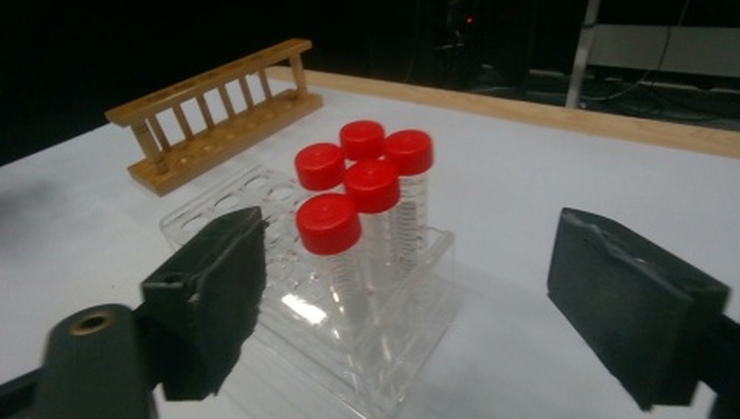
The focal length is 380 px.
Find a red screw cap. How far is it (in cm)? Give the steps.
Position in the image: (327, 220)
Edges: (297, 224), (358, 224)
Size in the image = 358 − 297 = 61 px
Real size ≈ 2.0 cm
Depth = focal length × real size / size in the image = 380 × 2.0 / 61 = 12.5 cm
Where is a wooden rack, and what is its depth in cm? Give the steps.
Position in the image: (178, 161)
Edges: (206, 73), (237, 153)
Size in the image = √((237 − 206)² + (153 − 73)²) = 86 px
Real size ≈ 8.9 cm
Depth = focal length × real size / size in the image = 380 × 8.9 / 86 = 39.3 cm
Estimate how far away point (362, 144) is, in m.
0.163
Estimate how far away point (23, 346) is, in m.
0.255
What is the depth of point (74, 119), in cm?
97.1
